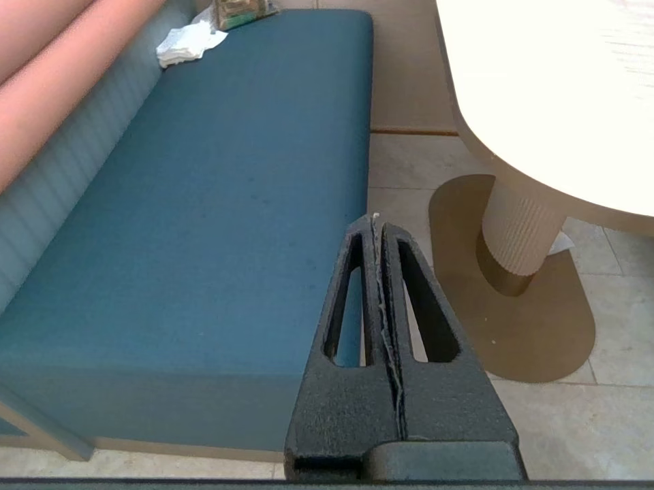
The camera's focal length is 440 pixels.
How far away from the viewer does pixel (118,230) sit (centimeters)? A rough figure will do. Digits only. 70
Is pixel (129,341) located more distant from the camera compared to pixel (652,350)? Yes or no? No.
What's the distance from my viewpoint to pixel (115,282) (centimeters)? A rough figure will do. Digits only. 63
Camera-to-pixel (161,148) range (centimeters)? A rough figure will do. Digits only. 85
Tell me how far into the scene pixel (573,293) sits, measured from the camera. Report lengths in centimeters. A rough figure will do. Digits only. 120
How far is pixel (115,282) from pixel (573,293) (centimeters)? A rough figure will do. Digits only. 113
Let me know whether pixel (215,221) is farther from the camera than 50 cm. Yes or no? Yes.
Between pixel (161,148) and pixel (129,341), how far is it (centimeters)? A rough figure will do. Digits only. 43
